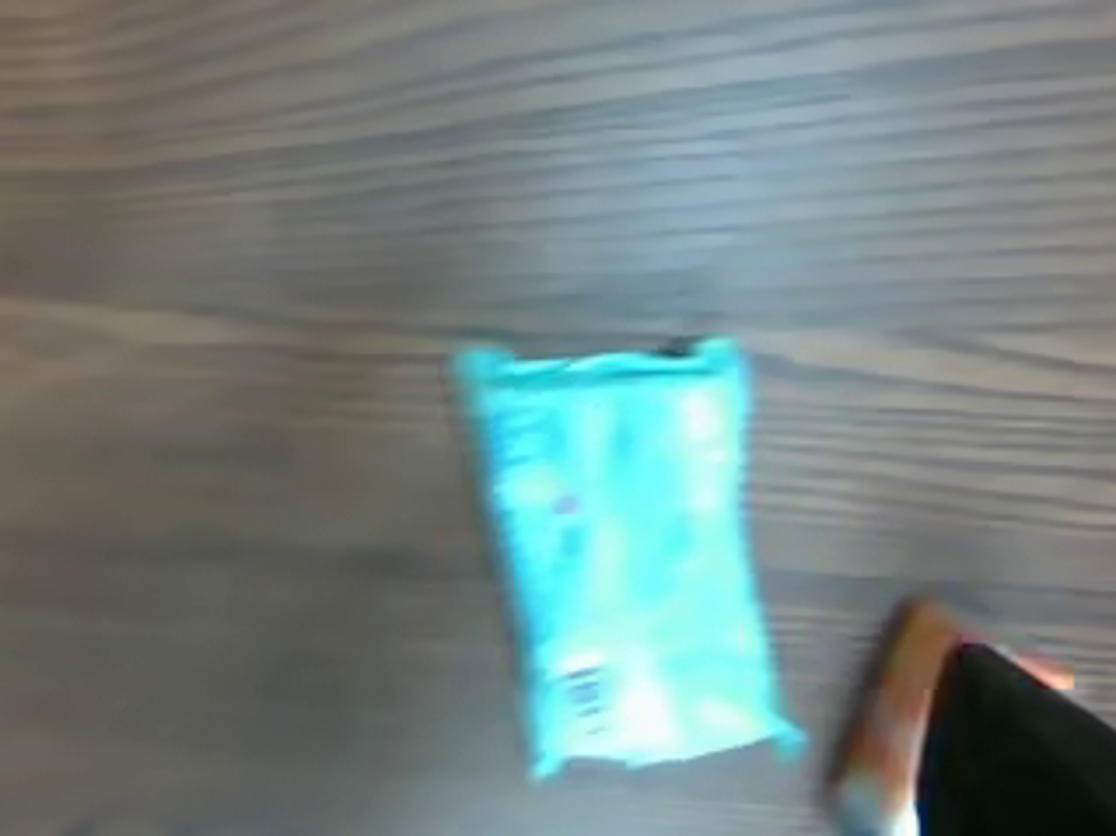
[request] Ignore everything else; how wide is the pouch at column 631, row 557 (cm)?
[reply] I'd put it at 6.9 centimetres.
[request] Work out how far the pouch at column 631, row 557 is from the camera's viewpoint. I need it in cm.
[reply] That's 31.5 centimetres.
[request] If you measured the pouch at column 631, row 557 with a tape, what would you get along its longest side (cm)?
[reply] It comes to about 11.9 centimetres.
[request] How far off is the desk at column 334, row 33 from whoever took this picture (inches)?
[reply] The depth is 13.7 inches.
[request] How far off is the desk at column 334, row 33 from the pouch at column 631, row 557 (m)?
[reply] My estimate is 0.178 metres.
